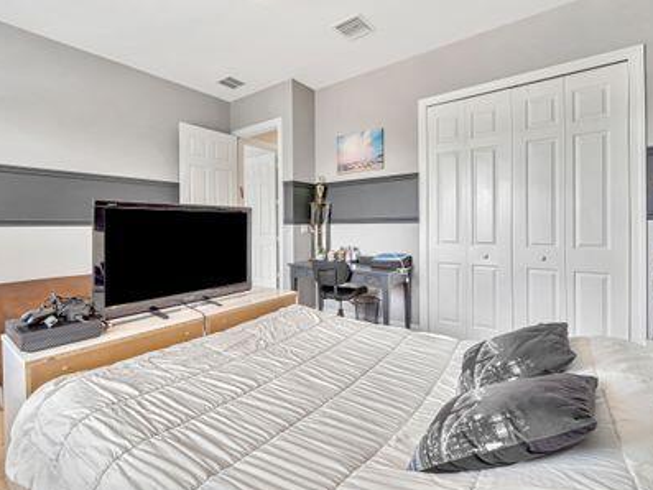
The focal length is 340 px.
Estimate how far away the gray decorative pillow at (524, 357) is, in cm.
110.3
